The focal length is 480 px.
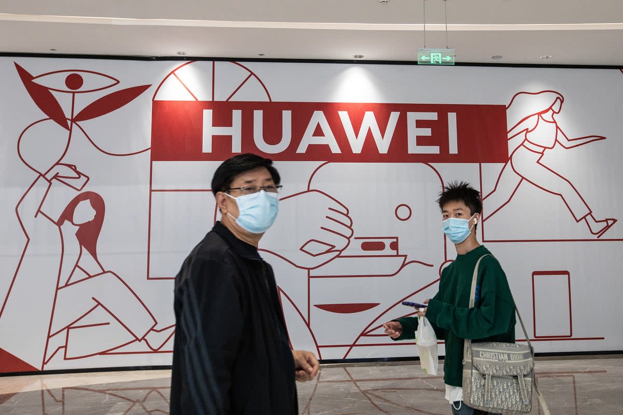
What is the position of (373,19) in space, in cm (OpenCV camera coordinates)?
(59, -181, 464)

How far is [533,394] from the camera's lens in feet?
13.8

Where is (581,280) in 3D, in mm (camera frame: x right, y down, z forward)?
(3018, 821, 5391)

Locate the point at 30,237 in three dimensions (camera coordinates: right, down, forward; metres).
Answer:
(-2.92, 0.32, 5.02)

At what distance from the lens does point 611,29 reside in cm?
482

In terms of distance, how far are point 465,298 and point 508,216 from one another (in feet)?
12.0

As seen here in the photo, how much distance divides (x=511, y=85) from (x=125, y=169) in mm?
4432

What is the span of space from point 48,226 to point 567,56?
595cm

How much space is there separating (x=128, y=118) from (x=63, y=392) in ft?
9.14

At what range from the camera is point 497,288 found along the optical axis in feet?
6.54

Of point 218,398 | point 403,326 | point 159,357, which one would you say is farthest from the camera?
point 159,357

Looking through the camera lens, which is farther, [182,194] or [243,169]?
[182,194]

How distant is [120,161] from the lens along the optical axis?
517 cm

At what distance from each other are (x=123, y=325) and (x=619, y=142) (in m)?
5.88

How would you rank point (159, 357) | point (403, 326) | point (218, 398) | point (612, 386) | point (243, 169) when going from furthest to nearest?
point (159, 357)
point (612, 386)
point (403, 326)
point (243, 169)
point (218, 398)

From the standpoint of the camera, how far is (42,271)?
16.4 ft

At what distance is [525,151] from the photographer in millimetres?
5480

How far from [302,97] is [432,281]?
2.50 metres

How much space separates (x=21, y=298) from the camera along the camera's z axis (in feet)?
16.3

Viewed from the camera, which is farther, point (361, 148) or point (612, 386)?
point (361, 148)

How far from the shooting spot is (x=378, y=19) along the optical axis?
4.64 m

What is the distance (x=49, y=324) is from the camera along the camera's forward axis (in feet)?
16.3

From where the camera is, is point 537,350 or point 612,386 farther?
point 537,350
